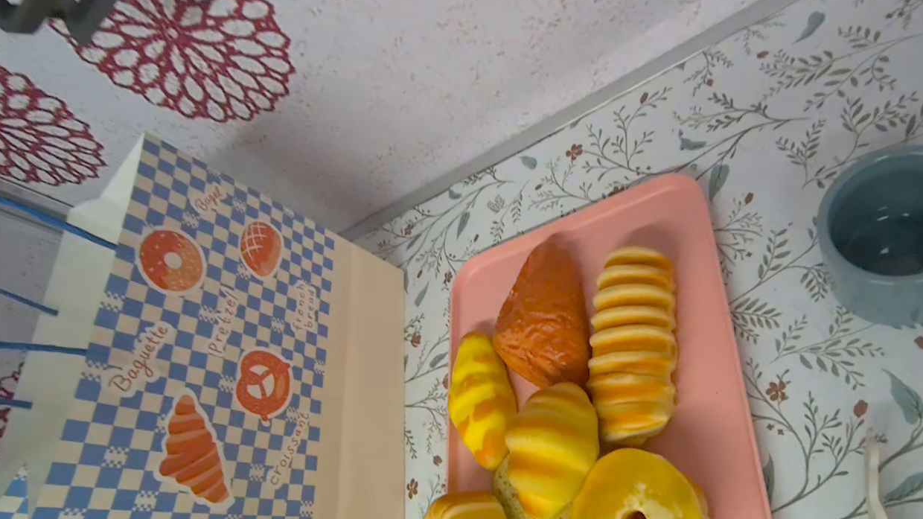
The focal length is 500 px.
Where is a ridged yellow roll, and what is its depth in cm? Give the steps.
Pixel: (633, 323)
Endpoints: (590, 344), (677, 348)
Apparent size = √((677 - 590)² + (348 - 344)²) = 87 px
Real size ≈ 6.4 cm
Depth = focal length · real size / apparent size = 500 · 6.4 / 87 = 36.8 cm
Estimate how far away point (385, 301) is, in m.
0.569
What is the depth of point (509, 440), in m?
0.350
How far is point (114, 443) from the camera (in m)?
0.321
